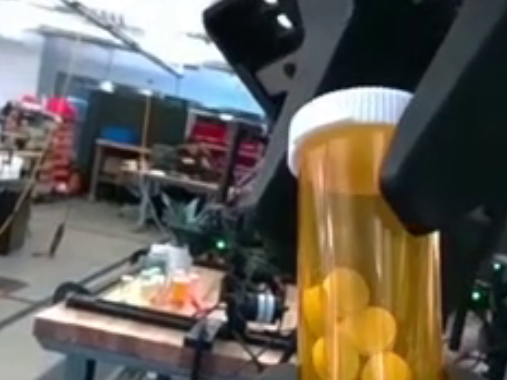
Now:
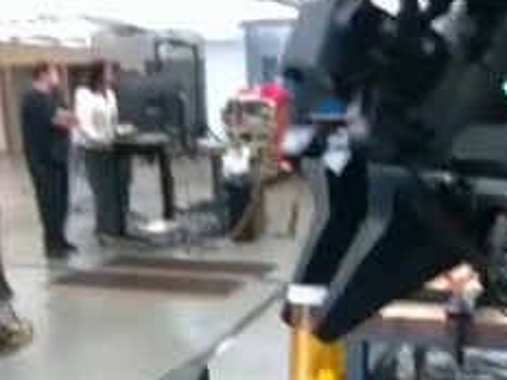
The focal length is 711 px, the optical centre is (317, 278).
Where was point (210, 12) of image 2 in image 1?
[6, 5]
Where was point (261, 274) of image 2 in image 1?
[7, 290]
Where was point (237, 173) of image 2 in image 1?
[3, 180]
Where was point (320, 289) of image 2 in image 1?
moved
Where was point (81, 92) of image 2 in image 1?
out of view
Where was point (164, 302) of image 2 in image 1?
out of view
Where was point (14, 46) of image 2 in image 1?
out of view
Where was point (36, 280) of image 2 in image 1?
out of view
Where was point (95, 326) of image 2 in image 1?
out of view
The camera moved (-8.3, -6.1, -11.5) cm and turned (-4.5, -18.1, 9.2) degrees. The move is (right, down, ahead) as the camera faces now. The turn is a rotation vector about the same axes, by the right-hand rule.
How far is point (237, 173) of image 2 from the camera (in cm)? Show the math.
Same point in image 1: (3, 180)
Lens distortion: small
With the camera's turn undone = (3, 180) rotated by (4.5, 18.1, -9.2) degrees = (228, 164)
Parallax in x = 228 − 237 = -9 px, too small to triangulate
Depth by eye ≈ 616.9 cm
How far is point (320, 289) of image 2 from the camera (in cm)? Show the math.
Same point in image 1: it moved, so can't triangulate
Depth by eye ≈ 30.2 cm
